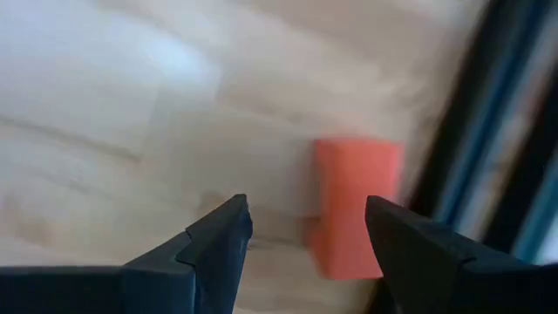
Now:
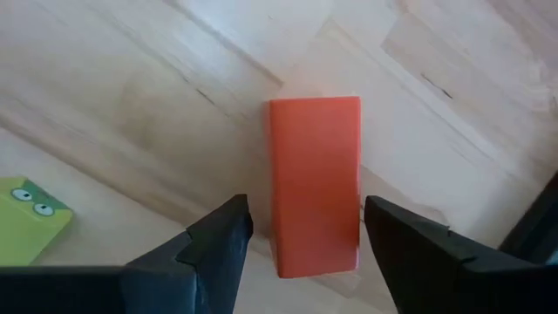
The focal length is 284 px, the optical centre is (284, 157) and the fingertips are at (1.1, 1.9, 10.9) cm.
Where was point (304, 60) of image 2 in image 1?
[151, 131]
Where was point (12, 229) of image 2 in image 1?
out of view
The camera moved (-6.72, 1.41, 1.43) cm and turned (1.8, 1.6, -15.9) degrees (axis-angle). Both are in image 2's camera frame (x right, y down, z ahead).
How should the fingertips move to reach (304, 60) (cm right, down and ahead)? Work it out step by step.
Match in image 1: (151, 131)
Lens distortion: small
Corrected for the turn = (151, 131) rotated by (-1.8, -1.6, 15.9) degrees = (153, 103)
Parallax in x = 153 - 304 = -151 px
Pixels from centre = 153 - 284 = -131 px
Depth = (focal length * move right - pixels from centre * move ahead) / parallax = (284 * (-6.72) - (-131) * 1.43) / (-151) = (-1908.48 - (-187.33)) / (-151) = -1721.15 / (-151) = 11.4 cm
Right of the camera = (x - centre x) * depth / focal length = (304 - 284) * 11.4 / 284 = 0.8 cm
Down from the camera = (y - centre y) * depth / focal length = (60 - 157) * 11.4 / 284 = -3.9 cm
From the fingertips = (right, down, depth) - fingertips = (0.8, -3.9, 11.4) - (1.1, 1.9, 10.9) = (-0.3, -5.8, 0.5) cm
Between the fingers? no
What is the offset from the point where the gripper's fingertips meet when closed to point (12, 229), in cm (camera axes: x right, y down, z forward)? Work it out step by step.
Match in image 1: out of view, so can't triangulate
Depth by eye: about 9.5 cm
Right of the camera: about -9.3 cm
Down from the camera: about 2.5 cm
From the fingertips = (right, down, depth) - fingertips = (-9.3, 2.5, 9.5) - (1.1, 1.9, 10.9) = (-10.4, 0.6, -1.4) cm
Between the fingers? no
